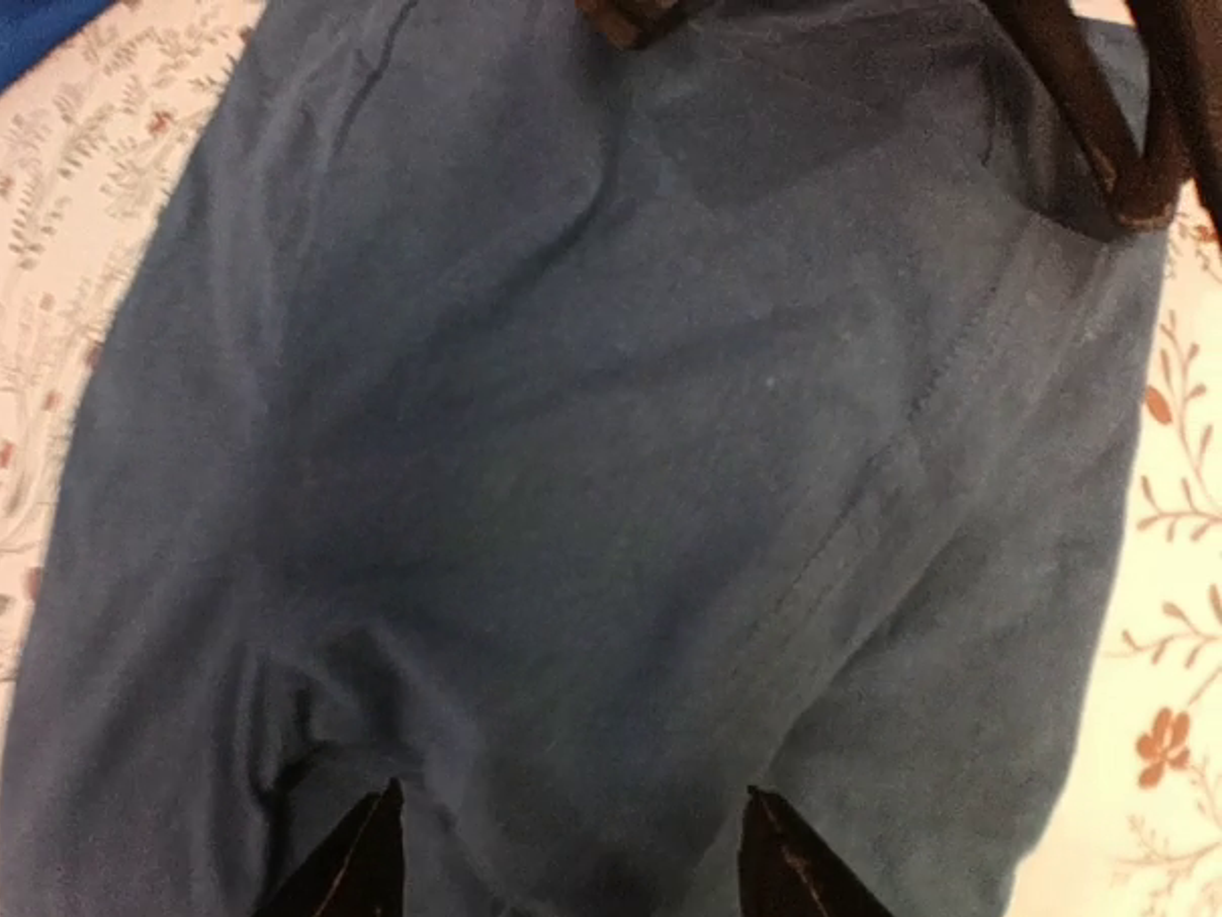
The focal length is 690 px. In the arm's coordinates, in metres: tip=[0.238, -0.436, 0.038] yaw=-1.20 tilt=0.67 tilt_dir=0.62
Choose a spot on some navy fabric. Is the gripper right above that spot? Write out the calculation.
Navy fabric: pixel (599, 440)
Where the gripper would land: (603, 778)
Offset right in the image ~ 0.000 m
Offset up in the image ~ 0.068 m
Image right, in the arm's axes = (cos(yaw), sin(yaw)) = (cos(-1.20), sin(-1.20)) = (0.362, -0.932)
Image up, in the arm's axes = (-sin(yaw), cos(yaw)) = (0.932, 0.362)
Move = offset right * image right + offset up * image up = 0.000 * (0.362, -0.932) + 0.068 * (0.932, 0.362) = (0.063, 0.025) m
Goal = tip + move = (0.238, -0.436) + (0.063, 0.025) = (0.301, -0.411) m
Length of the move = sqrt(0.063**2 + 0.025**2) = 0.068 m
Lined up (within 0.02 m)? 0.068 >= 0.02, so no
